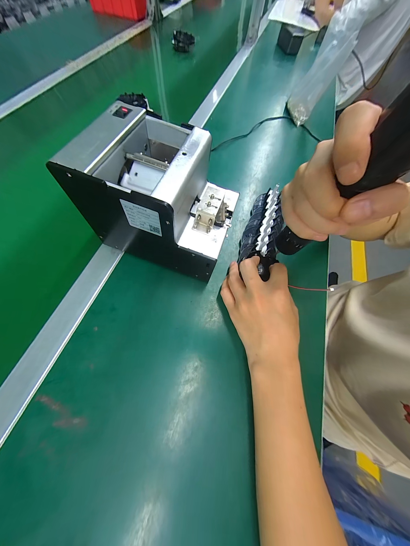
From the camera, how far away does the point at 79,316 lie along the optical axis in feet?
0.791

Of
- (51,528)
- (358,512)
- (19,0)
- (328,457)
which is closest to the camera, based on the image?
(51,528)

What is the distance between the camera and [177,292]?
272 millimetres

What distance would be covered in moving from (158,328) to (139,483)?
0.159 m

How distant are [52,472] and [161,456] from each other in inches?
4.29

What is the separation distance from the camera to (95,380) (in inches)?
8.46

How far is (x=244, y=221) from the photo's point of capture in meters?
0.339

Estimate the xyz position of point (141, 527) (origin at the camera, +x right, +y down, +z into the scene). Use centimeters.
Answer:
(-6.2, 25.2, 17.3)

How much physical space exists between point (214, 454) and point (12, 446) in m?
0.214

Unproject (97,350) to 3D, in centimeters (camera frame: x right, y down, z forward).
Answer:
(-14.0, 10.1, 22.8)

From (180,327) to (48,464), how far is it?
0.617 feet

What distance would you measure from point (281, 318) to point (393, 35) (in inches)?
60.17

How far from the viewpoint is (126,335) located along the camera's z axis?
239 mm

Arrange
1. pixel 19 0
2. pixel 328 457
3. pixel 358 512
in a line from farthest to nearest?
pixel 19 0 → pixel 328 457 → pixel 358 512

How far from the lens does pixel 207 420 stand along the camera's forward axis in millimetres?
212

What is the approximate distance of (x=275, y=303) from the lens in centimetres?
19.8

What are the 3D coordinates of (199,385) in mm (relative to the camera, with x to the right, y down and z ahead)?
(-7, 146, 227)

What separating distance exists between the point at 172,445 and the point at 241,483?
0.277ft

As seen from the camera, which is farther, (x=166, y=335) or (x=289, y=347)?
(x=166, y=335)

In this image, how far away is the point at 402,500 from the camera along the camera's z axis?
0.380 metres

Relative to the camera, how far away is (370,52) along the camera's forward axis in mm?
850

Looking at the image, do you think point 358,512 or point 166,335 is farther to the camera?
point 358,512

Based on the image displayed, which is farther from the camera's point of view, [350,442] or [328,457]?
[328,457]
